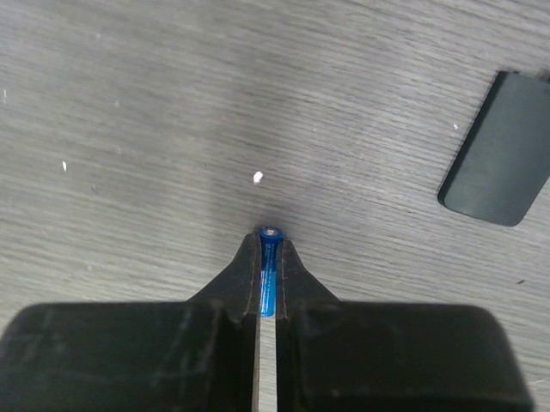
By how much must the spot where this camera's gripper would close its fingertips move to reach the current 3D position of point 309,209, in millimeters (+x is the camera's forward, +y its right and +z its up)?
(-4, 17, 17)

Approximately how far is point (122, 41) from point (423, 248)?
150 mm

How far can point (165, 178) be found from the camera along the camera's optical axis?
14.0 centimetres

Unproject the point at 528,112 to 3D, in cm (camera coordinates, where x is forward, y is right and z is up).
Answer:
(12.6, 9.5, 3.5)

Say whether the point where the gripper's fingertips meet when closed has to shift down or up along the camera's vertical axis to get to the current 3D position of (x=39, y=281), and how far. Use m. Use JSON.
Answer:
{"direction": "down", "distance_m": 0.019}

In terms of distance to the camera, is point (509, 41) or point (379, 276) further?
point (379, 276)

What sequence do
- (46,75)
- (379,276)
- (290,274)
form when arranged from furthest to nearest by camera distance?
(379,276) → (46,75) → (290,274)

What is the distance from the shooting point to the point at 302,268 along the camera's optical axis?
0.350 ft

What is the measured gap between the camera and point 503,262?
15.6 cm

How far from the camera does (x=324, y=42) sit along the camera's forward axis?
0.121m

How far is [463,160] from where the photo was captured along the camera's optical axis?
0.134 metres

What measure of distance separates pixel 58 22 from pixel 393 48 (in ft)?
0.394

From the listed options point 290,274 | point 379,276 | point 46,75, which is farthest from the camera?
point 379,276

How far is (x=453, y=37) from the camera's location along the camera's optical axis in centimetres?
12.0

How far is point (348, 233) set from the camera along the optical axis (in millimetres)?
150

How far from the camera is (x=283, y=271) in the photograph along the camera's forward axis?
104 millimetres

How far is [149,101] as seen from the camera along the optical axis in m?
0.128

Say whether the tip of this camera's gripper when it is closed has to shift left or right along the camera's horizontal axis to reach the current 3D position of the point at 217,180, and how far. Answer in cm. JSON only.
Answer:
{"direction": "left", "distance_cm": 2.2}

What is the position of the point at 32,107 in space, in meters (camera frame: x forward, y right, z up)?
(0.129, -0.094, 0.038)

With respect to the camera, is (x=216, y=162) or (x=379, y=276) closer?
(x=216, y=162)

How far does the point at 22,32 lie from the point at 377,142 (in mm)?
137

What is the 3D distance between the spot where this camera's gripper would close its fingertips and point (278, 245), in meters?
0.011

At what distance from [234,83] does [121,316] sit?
0.108 metres

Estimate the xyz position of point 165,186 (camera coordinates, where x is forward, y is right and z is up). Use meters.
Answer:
(0.141, -0.047, 0.008)

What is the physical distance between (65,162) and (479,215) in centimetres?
17.3

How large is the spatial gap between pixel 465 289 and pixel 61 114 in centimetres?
19.4
